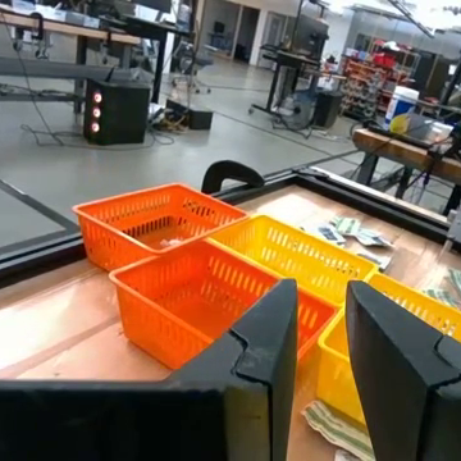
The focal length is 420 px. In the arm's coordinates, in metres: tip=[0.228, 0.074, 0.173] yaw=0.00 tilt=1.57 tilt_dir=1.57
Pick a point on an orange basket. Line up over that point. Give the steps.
Orange basket: pixel (138, 223)
Going straight down, the gripper lands: below the picture
Offset right in the picture ≈ -0.148 m
Offset up in the picture ≈ 0.345 m
Picture right, in the arm's axes = (cos(yaw), sin(yaw)) = (cos(0.00), sin(0.00)) = (1.000, 0.000)
Picture up, in the arm's axes = (-sin(yaw), cos(yaw)) = (0.000, 1.000)
Move = offset right × picture right + offset up × picture up = -0.148 × (1.000, 0.000) + 0.345 × (0.000, 1.000) = (-0.148, 0.345) m
Goal = tip + move = (0.228, 0.074) + (-0.148, 0.345) = (0.080, 0.419) m
Length of the move = √((-0.148)² + 0.345²) = 0.375 m
Lined up before the move (within 0.02 m)? 0.375 ≥ 0.02, so no
